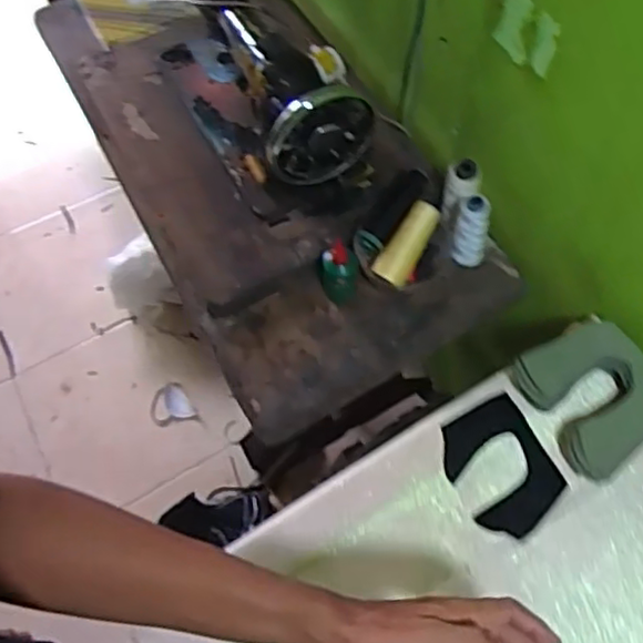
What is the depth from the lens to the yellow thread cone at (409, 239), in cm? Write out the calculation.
Edges: (432, 204), (384, 282)
Physical span across the view ≈ 11.5 cm
Span in pixels = √((432 - 384)² + (282 - 204)²) = 92 px
Focal length ≈ 720 px
Depth = focal length · physical span / span in pixels = 720 · 11.5 / 92 = 90.0 cm
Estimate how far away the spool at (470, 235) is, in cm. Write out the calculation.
Edges: (475, 194), (467, 268)
Physical span across the view ≈ 9.5 cm
Span in pixels = √((475 - 467)² + (268 - 194)²) = 74 px
Depth = focal length · physical span / span in pixels = 720 · 9.5 / 74 = 92.4 cm
